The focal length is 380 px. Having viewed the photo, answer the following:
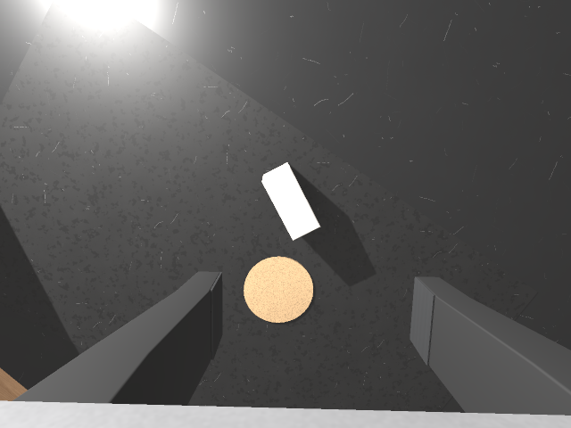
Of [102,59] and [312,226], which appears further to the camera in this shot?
[102,59]

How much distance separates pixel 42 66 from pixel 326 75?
1.040 feet

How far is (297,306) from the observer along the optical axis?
1.604ft

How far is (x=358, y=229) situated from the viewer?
0.48 metres

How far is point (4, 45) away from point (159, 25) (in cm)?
17.2

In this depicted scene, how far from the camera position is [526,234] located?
0.49m

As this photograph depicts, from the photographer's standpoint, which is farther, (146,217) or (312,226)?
(146,217)

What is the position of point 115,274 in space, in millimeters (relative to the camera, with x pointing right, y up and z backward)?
(-212, -75, -476)

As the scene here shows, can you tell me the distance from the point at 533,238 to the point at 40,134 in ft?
2.01

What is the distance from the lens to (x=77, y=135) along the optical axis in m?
0.44

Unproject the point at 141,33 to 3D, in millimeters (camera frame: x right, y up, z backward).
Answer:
(-159, 199, -422)

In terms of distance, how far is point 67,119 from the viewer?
43.7 centimetres

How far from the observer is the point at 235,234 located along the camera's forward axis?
0.47 meters

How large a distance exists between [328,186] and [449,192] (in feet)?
0.49

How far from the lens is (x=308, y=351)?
0.51 metres

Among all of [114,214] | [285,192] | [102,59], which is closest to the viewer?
[285,192]

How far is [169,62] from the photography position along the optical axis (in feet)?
1.41
